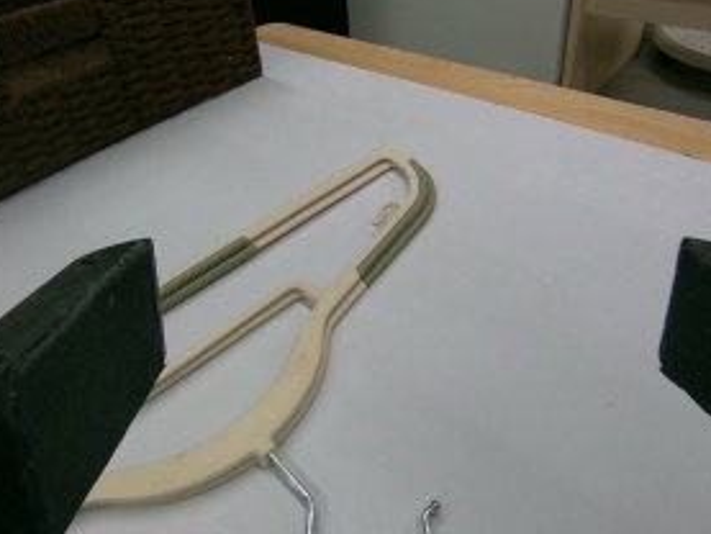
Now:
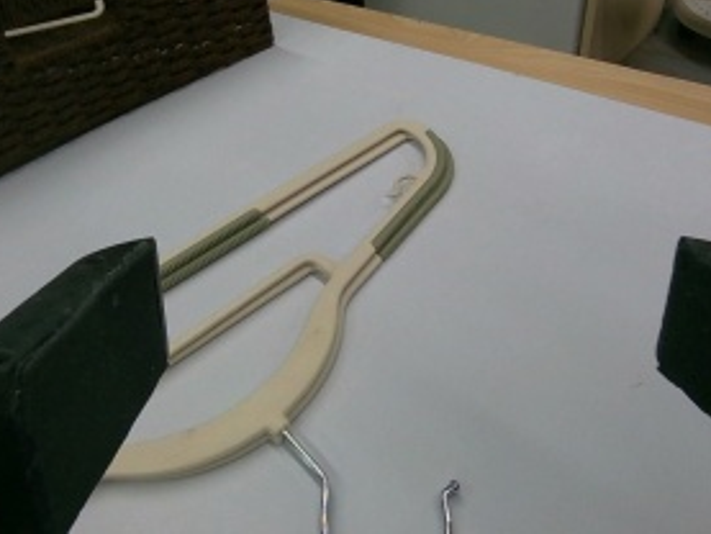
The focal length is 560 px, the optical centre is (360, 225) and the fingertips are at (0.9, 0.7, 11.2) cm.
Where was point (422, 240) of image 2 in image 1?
[405, 266]
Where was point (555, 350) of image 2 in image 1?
[536, 371]
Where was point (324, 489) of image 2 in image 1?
[309, 511]
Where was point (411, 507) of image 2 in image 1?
[394, 526]
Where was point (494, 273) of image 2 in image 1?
[475, 297]
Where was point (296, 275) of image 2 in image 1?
[283, 302]
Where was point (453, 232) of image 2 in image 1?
[435, 258]
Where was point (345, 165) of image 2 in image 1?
[331, 193]
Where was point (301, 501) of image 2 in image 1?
[286, 523]
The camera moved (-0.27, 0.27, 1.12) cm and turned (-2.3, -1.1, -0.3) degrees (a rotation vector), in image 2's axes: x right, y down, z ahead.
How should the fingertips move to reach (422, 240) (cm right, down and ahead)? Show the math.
Same point in image 1: (405, 266)
Lens distortion: small
Corrected for the turn = (405, 266) rotated by (2.3, 1.1, 0.3) degrees = (416, 244)
Shift in x = 416 - 422 = -6 px, too small to triangulate
Estimated depth ≈ 31.4 cm
Right of the camera = (x - centre x) × depth / focal length = (422 - 360) × 31.4 / 560 = 3.5 cm
Down from the camera = (y - centre y) × depth / focal length = (240 - 225) × 31.4 / 560 = 0.8 cm
From the fingertips = (right, down, depth) - fingertips = (3.5, 0.8, 31.4) - (0.9, 0.7, 11.2) = (2.6, 0.1, 20.2) cm
Between the fingers? no
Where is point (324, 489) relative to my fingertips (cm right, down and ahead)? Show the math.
Same point in image 1: (309, 511)
Lens distortion: small
Corrected for the turn = (309, 511) rotated by (2.3, 1.1, 0.3) degrees = (319, 483)
Shift in y = 483 - 489 = -6 px, too small to triangulate
Estimated depth ≈ 21.3 cm
Right of the camera = (x - centre x) × depth / focal length = (324 - 360) × 21.3 / 560 = -1.4 cm
Down from the camera = (y - centre y) × depth / focal length = (489 - 225) × 21.3 / 560 = 10.0 cm
From the fingertips = (right, down, depth) - fingertips = (-1.4, 10.0, 21.3) - (0.9, 0.7, 11.2) = (-2.3, 9.3, 10.1) cm
Between the fingers? no
